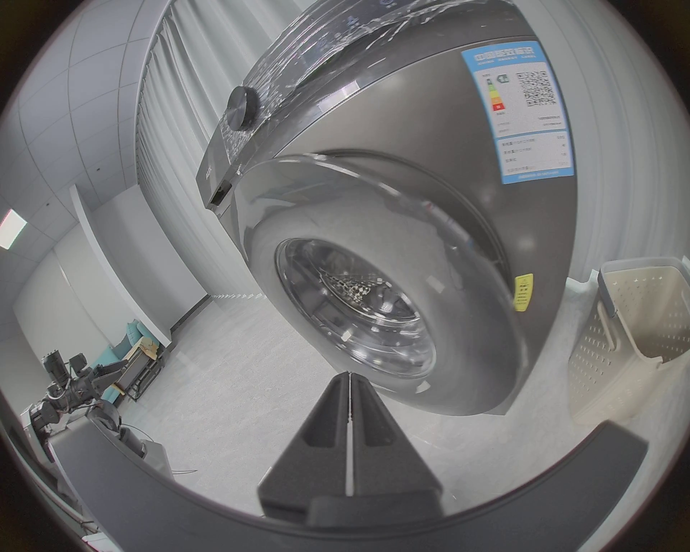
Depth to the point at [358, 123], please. 14 cm.
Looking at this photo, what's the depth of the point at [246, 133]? 19 cm.
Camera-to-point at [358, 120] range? 14 cm.
